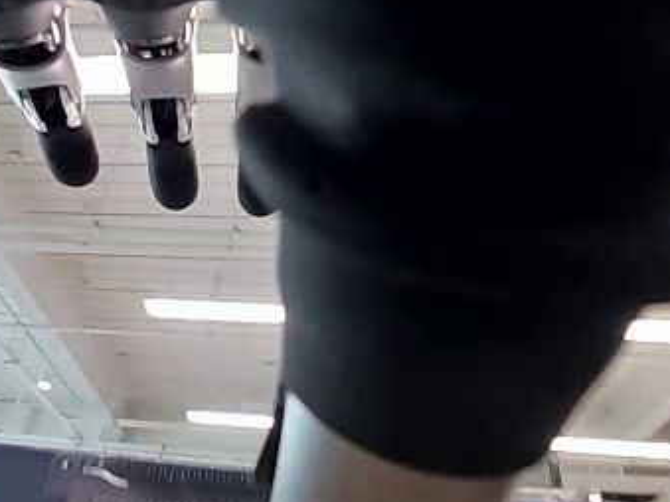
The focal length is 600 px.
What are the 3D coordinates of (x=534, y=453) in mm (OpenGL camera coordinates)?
(22, -23, -69)

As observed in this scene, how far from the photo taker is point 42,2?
0.10 metres

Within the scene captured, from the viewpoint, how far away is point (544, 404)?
64 millimetres

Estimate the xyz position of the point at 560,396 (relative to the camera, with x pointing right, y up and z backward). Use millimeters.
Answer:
(22, -15, -64)

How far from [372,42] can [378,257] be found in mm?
17

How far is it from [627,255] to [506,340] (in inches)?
0.46

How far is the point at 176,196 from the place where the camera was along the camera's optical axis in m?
0.19

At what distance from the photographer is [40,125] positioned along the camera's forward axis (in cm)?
16.2

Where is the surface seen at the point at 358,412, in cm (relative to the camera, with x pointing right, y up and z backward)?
(0.2, -1.7, -6.4)

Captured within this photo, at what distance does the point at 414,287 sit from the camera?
0.177 ft

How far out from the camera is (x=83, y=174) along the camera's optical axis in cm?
18.3

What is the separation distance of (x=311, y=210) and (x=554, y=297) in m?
0.02

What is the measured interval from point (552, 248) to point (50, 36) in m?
0.12

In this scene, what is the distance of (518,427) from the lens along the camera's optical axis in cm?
6.5

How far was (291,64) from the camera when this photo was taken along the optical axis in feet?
0.18

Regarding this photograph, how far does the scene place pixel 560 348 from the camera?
5.8 centimetres
